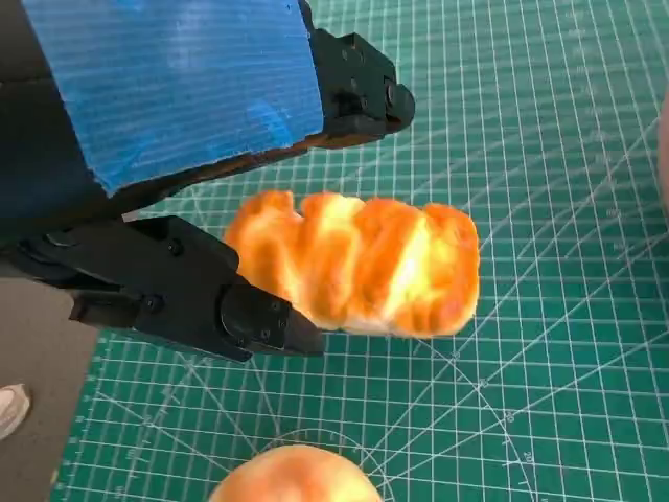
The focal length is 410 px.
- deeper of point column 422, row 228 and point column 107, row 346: point column 107, row 346
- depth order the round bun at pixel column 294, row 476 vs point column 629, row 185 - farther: point column 629, row 185
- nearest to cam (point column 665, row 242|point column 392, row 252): point column 392, row 252
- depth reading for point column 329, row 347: 7.4 inches
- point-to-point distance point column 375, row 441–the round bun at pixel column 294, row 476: 1.8 inches
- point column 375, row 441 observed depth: 6.7 inches
